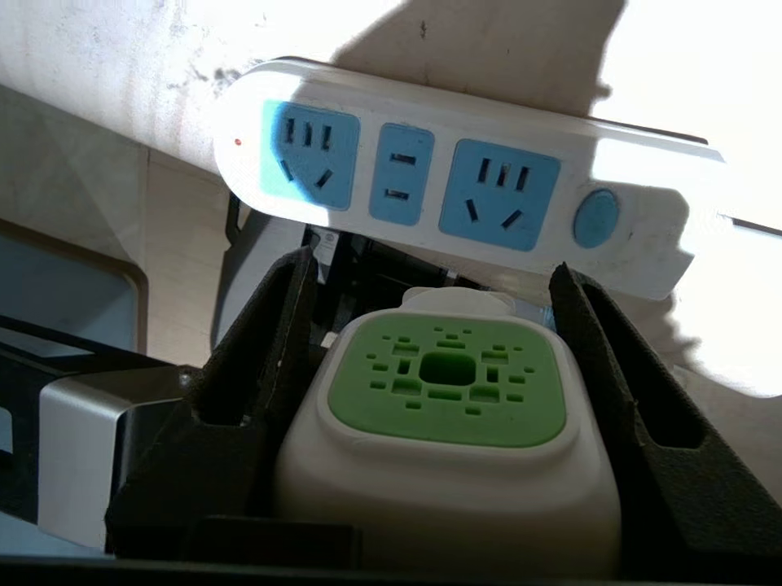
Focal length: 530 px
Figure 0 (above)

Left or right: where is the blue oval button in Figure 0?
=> Right.
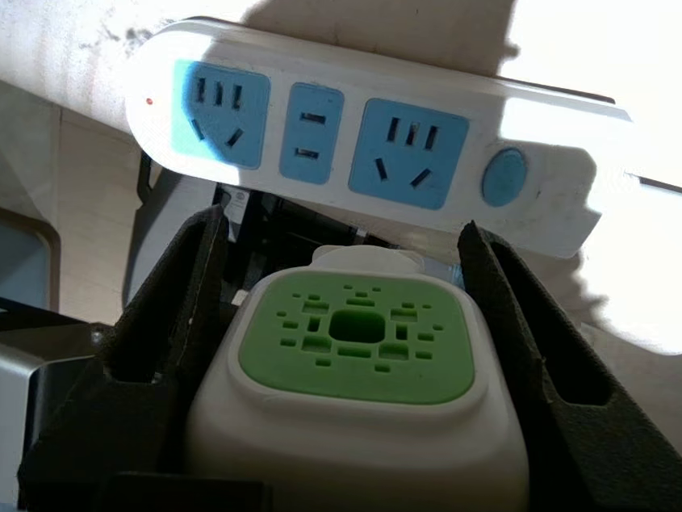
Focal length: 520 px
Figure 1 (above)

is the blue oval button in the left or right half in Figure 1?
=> Right.
